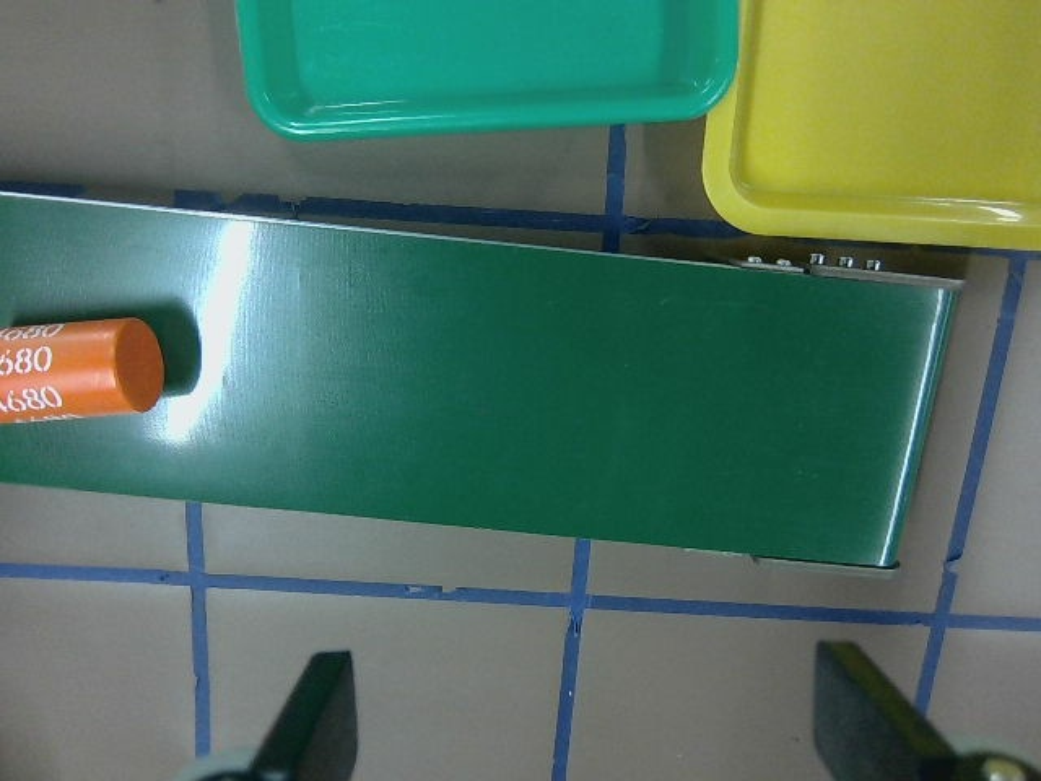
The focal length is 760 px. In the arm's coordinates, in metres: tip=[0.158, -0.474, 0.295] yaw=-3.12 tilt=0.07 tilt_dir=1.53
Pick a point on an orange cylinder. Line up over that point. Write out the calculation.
Orange cylinder: at (100, 366)
Spot straight below the gripper: (549, 424)
Gap right in the image ≈ -0.208 m
Gap up in the image ≈ 0.039 m
Image right, in the arm's axes = (cos(yaw), sin(yaw)) = (cos(-3.12), sin(-3.12)) = (-1.000, -0.022)
Image up, in the arm's axes = (-sin(yaw), cos(yaw)) = (0.022, -1.000)
Move = gap right · image right + gap up · image up = -0.208 · (-1.000, -0.022) + 0.039 · (0.022, -1.000) = (0.209, -0.034) m
Goal = tip + move = (0.158, -0.474) + (0.209, -0.034) = (0.367, -0.508) m
Distance to move = √(0.209² + (-0.034)²) = 0.212 m
Lined up before moving (within 0.02 m)? 0.212 ≥ 0.02, so no
